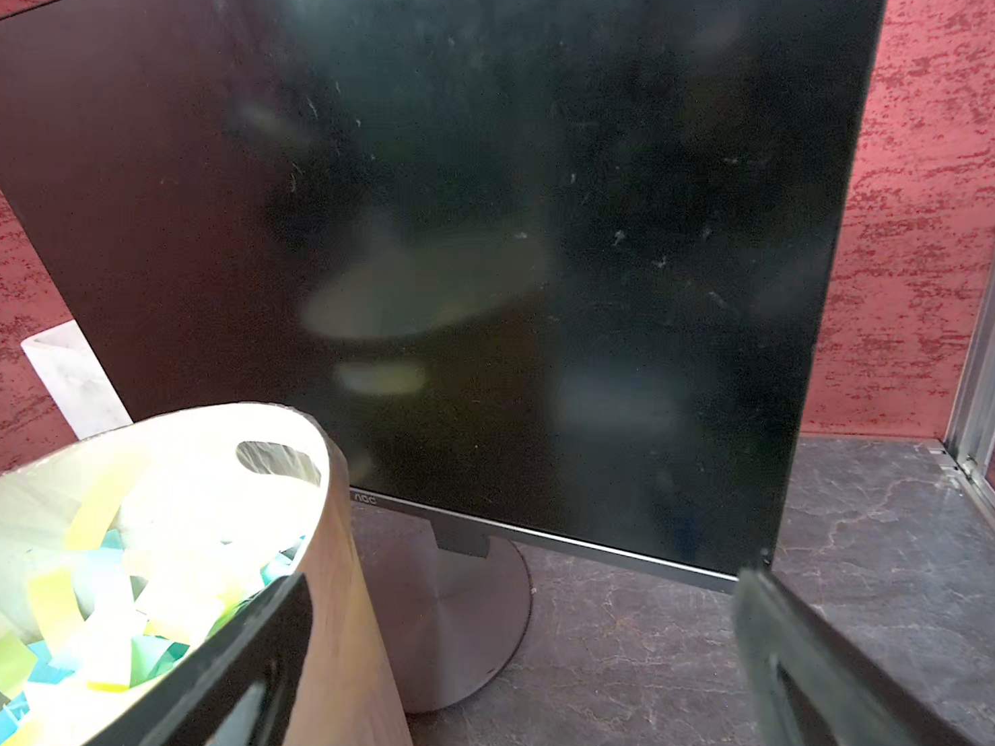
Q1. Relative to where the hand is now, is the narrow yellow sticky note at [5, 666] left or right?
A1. Left.

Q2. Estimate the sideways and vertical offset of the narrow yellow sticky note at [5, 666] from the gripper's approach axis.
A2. 31.0 centimetres left, 19.7 centimetres down.

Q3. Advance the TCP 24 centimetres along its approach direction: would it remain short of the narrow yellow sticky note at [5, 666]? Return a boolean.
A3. False

